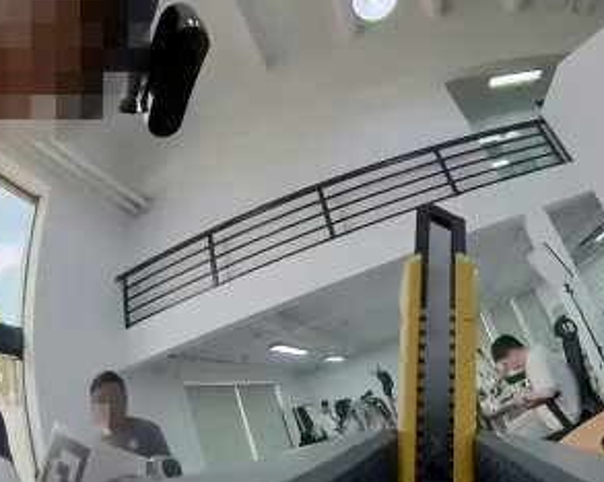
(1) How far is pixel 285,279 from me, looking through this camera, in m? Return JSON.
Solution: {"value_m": 3.71}
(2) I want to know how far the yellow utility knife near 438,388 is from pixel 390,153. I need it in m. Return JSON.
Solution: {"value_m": 4.28}
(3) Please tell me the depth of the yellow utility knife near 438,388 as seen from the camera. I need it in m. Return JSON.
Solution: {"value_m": 0.10}
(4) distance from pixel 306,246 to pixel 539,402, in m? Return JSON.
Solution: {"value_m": 3.06}
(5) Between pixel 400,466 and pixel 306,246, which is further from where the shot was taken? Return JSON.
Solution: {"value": "pixel 306,246"}
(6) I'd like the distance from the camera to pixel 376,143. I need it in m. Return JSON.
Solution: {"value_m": 4.18}
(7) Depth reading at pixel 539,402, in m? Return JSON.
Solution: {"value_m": 1.40}
